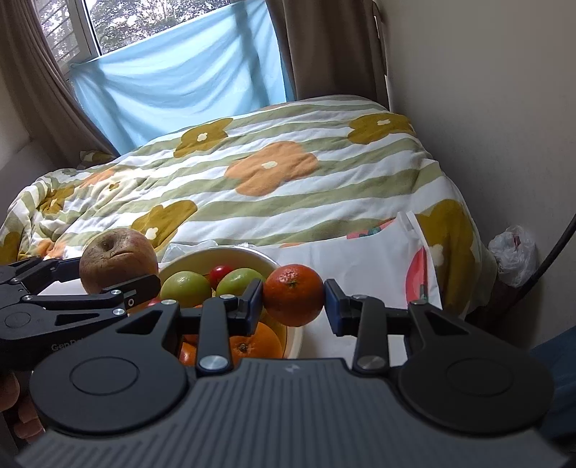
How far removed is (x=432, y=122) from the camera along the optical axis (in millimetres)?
889

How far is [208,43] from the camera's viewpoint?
1189mm

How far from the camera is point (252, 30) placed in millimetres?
1174

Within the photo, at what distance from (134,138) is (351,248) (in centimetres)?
169.8

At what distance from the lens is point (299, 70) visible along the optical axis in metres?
1.20

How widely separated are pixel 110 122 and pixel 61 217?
795mm

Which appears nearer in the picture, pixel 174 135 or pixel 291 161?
pixel 291 161

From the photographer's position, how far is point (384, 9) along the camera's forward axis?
0.87 meters

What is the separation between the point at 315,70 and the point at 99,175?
3.953ft

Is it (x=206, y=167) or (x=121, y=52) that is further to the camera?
(x=121, y=52)

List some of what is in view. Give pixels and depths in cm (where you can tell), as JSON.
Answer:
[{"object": "orange tangerine", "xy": [293, 294], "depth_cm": 12.5}, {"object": "floral striped quilt", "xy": [252, 173], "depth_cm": 81.1}, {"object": "plastic bag", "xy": [512, 252], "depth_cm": 50.7}, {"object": "small red fruit", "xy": [220, 274]}, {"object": "white fruit-print cloth", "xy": [359, 252], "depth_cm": 30.0}]

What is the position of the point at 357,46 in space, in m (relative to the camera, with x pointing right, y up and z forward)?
(0.333, 0.875, 1.108)

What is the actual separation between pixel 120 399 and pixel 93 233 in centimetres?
106.3

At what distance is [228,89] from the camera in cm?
138.5

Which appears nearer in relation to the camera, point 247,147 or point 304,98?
point 247,147

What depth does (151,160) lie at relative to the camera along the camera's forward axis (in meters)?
1.09

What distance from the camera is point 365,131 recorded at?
2.821 ft

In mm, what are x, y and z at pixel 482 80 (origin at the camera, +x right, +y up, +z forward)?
(525, 385, 518)
